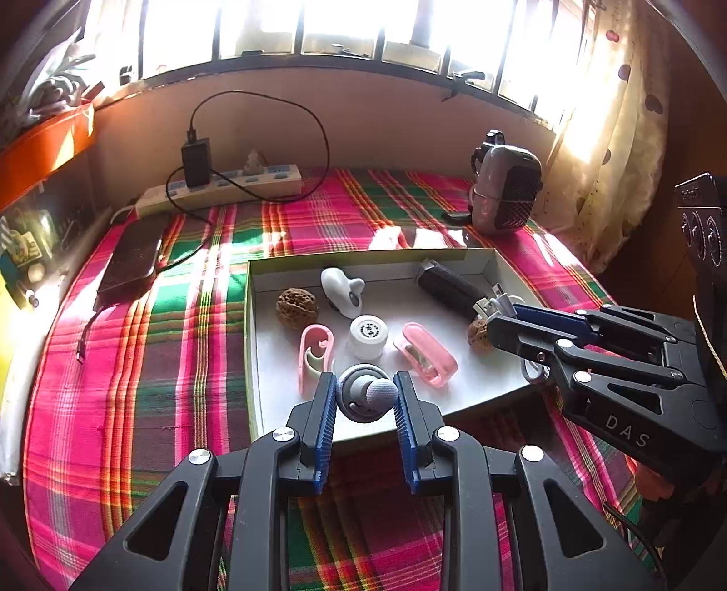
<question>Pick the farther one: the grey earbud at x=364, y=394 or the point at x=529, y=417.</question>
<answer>point at x=529, y=417</answer>
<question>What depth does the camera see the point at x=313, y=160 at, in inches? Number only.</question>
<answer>17.8</answer>
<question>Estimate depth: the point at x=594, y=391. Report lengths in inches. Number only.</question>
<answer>2.8</answer>
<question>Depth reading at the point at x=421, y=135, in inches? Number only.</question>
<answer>18.4</answer>
